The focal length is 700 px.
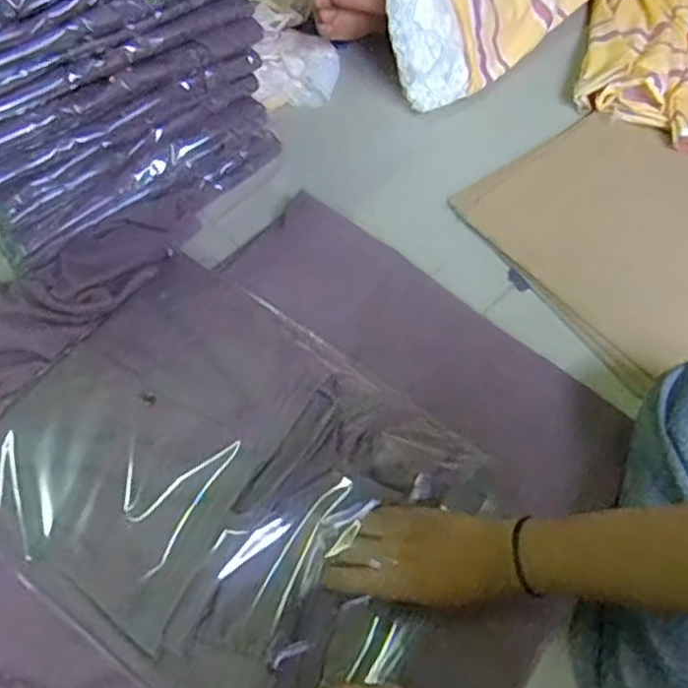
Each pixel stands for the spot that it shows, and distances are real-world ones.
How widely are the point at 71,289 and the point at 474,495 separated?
0.373m

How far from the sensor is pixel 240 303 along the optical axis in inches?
24.48

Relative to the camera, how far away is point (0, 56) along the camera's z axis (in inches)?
17.83

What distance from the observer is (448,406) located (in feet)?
1.934

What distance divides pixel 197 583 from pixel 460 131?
1.819ft

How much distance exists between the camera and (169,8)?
521 mm

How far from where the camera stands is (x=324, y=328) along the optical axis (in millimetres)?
618

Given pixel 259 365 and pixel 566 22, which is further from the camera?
pixel 566 22

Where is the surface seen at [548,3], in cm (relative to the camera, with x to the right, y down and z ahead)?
(25.1, -41.5, 79.7)

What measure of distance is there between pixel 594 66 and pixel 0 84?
24.54 inches

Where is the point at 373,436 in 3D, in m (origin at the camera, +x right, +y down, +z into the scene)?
(0.023, 0.068, 0.565)

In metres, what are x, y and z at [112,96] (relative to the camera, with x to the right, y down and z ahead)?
(-0.187, -0.200, 0.544)

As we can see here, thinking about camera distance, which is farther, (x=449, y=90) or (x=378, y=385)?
(x=449, y=90)

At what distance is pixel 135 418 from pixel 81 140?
22.8 cm

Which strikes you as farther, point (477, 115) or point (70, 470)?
point (477, 115)

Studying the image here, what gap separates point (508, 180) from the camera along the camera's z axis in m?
0.794

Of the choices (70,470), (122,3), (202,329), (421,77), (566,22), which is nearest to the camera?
(122,3)

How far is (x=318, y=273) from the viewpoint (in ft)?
2.110

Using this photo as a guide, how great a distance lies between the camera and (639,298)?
789 mm

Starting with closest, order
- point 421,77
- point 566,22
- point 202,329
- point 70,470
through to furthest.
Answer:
1. point 70,470
2. point 202,329
3. point 421,77
4. point 566,22

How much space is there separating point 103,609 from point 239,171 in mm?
411

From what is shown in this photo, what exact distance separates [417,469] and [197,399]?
18.2cm

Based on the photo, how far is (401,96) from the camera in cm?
76.7
